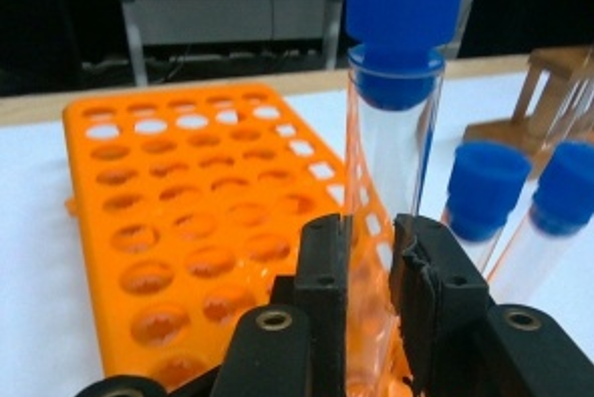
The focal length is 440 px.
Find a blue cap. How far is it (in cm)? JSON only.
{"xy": [492, 168], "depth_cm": 9.0}
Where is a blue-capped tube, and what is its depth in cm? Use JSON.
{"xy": [582, 176], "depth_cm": 9.4}
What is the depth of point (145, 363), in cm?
12.7
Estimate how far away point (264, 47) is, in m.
2.15
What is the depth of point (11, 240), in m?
0.23
